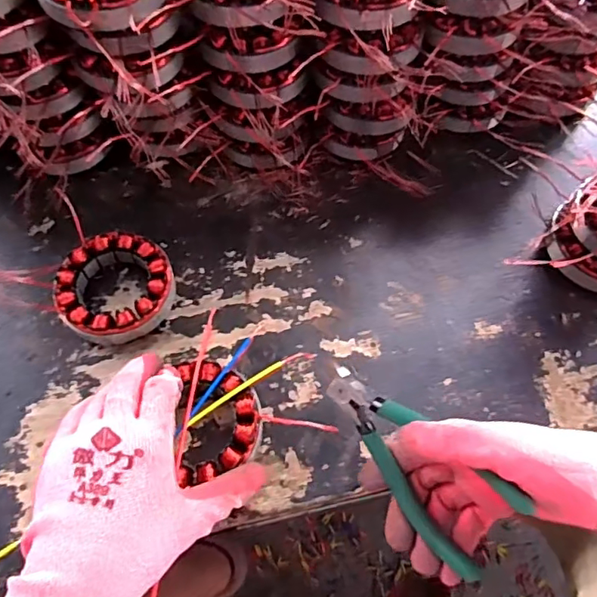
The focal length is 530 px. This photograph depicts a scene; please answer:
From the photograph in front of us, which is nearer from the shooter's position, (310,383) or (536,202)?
(310,383)

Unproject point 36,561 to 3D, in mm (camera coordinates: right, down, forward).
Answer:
(-129, 129, 272)

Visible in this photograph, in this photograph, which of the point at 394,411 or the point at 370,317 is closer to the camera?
the point at 394,411

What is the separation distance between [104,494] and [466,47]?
0.40 metres

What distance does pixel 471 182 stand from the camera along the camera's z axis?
49.4 centimetres

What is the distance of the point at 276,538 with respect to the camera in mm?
865

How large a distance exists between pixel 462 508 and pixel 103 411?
0.754 ft

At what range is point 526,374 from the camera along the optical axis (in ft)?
1.34

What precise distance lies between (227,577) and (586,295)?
0.53 metres

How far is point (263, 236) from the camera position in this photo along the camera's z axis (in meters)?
0.46

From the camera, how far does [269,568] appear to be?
852mm

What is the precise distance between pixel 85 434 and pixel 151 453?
0.130 ft

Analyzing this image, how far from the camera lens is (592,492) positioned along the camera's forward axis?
0.27 meters

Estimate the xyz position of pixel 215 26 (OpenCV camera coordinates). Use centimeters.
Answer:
(-6.1, -20.0, 38.1)

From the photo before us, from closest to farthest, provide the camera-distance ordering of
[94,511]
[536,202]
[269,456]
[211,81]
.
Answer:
[94,511] → [269,456] → [211,81] → [536,202]

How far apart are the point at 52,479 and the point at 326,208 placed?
0.982 feet

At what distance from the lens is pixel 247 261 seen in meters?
0.45

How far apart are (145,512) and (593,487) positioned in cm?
22.7

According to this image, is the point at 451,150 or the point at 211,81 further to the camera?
the point at 451,150

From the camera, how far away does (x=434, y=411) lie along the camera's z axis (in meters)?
0.40

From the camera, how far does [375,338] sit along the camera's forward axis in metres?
0.42

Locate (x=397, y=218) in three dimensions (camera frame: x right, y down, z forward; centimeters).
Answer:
(9.0, -7.2, 47.6)

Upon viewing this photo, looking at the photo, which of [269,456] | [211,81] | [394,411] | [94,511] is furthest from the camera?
[211,81]
